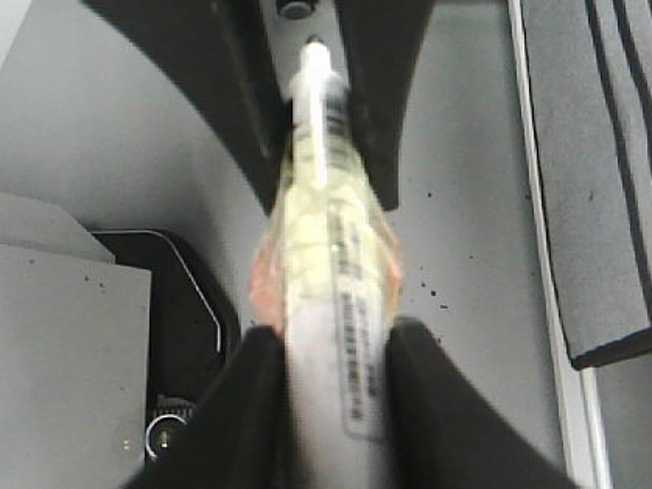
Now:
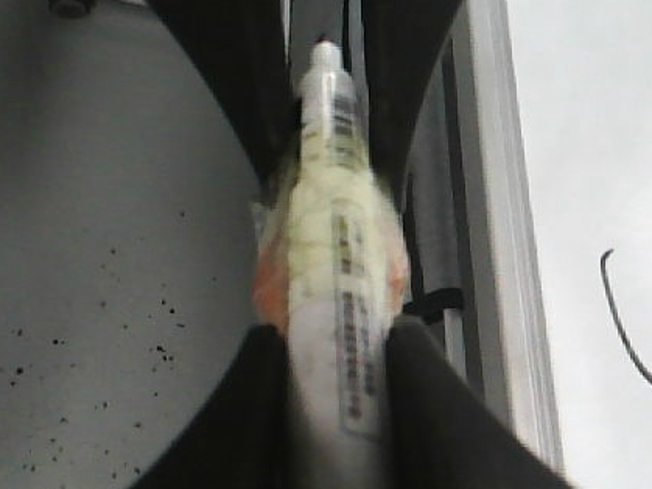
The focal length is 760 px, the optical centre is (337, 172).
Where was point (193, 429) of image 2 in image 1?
on the gripper
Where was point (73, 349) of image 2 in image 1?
hidden
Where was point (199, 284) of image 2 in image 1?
[455, 265]
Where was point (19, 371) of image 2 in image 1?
hidden
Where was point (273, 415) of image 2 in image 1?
on the gripper
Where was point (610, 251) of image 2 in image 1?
out of view
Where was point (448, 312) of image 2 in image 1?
out of view
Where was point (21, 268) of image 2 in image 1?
hidden
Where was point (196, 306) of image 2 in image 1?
[455, 287]
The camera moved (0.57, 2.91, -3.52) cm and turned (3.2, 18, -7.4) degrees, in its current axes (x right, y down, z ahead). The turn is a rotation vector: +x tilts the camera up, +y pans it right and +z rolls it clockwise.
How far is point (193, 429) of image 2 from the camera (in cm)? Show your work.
Same point in image 1: it moves with the camera, so can't triangulate
Depth ≈ 8.3 cm
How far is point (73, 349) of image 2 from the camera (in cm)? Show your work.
Same point in image 1: hidden, so can't triangulate
Depth ≈ 101.3 cm
